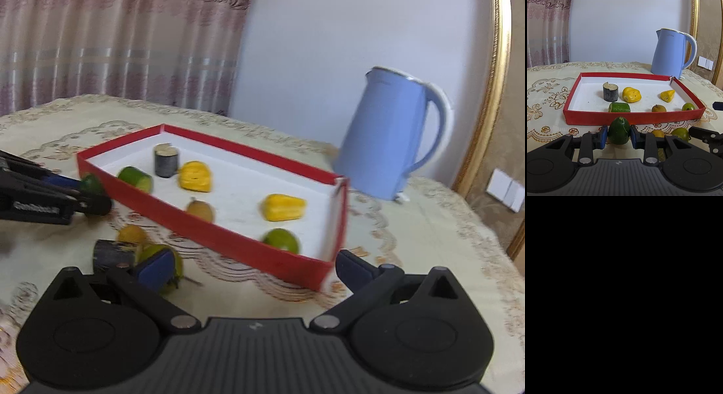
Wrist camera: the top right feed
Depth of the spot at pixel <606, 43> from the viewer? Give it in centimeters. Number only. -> 104.9
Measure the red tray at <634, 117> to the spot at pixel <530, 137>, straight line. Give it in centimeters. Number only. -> 19.0
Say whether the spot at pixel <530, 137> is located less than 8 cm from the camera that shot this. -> No.
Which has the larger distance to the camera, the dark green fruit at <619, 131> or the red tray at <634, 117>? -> red tray
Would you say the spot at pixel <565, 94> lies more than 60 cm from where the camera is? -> No.
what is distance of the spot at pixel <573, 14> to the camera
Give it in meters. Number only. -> 0.898
